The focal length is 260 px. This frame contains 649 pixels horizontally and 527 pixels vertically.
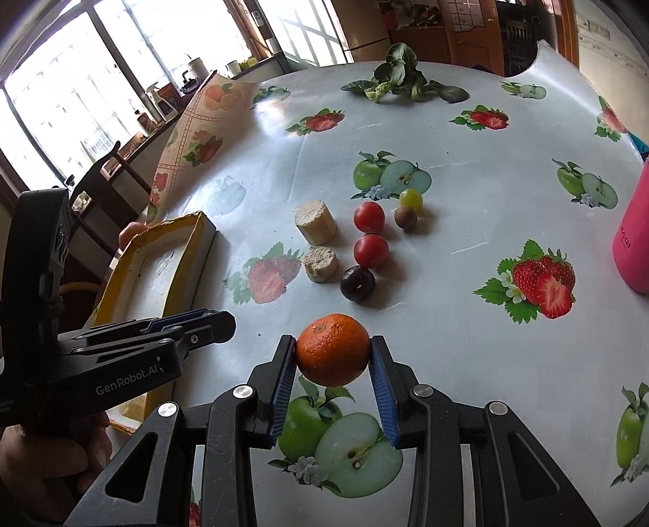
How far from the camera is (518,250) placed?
0.173 meters

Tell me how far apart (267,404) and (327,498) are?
0.390 ft

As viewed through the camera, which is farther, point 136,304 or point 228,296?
point 136,304

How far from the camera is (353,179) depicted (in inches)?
11.56

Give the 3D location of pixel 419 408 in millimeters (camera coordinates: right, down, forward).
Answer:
(29, 44, 66)

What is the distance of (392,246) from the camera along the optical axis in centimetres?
22.8

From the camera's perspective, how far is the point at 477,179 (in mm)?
233

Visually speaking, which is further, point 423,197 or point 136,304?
point 136,304

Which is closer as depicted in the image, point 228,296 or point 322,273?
point 322,273

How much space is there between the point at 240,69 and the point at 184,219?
4.929 feet

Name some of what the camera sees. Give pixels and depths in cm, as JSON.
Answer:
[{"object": "round orange mandarin", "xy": [333, 349], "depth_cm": 10.1}]

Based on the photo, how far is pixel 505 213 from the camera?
0.199 metres

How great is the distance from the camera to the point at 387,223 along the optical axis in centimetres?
24.6

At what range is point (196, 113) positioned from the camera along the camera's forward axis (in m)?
0.444

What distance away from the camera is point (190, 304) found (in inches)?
10.69

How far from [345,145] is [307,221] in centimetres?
15.0

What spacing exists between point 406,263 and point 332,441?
0.152 meters

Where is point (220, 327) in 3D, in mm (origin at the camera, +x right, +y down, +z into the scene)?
(-74, 45, 169)
